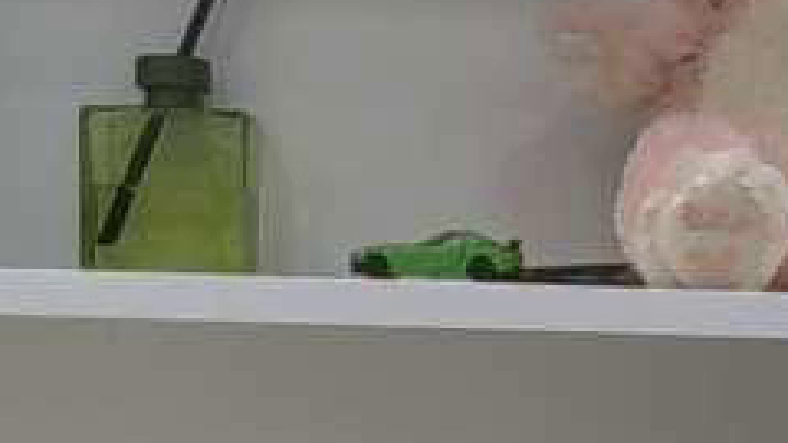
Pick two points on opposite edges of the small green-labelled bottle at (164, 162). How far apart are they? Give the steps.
Actual size ≈ 9.3 cm
Edges: (80, 162), (254, 162)
Size in the image = 254 - 80 = 174 px
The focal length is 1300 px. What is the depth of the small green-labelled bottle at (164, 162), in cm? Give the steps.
Depth = focal length * actual size / size in the image = 1300 * 9.3 / 174 = 69.5 cm
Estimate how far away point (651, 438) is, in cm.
75.3
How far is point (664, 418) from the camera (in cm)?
75.3
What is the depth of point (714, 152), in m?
0.528
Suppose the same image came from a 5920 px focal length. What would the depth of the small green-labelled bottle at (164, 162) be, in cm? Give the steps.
Depth = focal length * actual size / size in the image = 5920 * 9.3 / 174 = 316.4 cm
